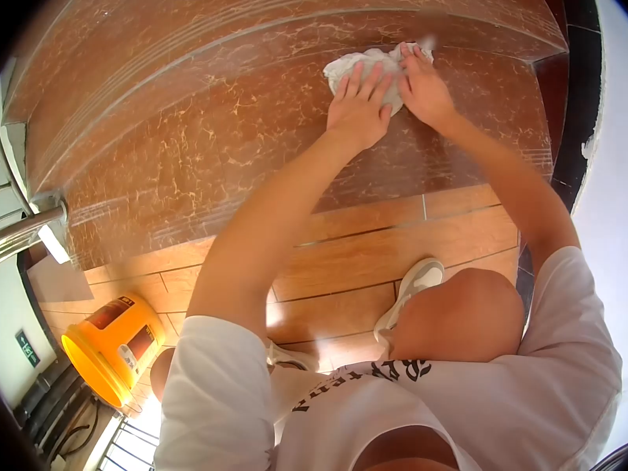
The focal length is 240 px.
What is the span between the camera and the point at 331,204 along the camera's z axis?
455 mm

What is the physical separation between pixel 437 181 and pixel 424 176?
0.098 feet

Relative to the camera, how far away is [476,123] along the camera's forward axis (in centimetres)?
37.9

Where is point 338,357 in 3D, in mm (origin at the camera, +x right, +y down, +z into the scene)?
(76, 416, 746)

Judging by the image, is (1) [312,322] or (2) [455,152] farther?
(1) [312,322]

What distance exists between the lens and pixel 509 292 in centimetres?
17.8

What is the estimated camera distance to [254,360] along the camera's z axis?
182mm

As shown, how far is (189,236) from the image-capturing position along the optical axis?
490 mm

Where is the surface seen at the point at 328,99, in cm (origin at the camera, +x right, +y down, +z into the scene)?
(2.3, -25.1, 39.3)

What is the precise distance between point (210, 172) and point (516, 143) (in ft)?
2.261

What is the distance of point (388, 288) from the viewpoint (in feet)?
2.166

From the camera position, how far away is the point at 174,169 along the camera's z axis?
44.8 centimetres

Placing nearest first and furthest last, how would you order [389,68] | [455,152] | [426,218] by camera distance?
[389,68] < [455,152] < [426,218]

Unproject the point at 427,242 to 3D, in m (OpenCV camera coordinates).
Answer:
(0.318, 0.019, 0.622)

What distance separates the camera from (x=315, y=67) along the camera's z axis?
14.83 inches

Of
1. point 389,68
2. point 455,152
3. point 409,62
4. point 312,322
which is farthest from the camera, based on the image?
point 312,322

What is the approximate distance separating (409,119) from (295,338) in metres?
0.719

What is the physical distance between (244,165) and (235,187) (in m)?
0.048

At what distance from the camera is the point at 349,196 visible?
44.3 cm

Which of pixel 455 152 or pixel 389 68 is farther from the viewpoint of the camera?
pixel 455 152

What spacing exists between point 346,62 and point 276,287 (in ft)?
1.991

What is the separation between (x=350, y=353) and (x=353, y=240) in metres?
0.401

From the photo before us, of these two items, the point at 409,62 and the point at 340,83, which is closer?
the point at 409,62
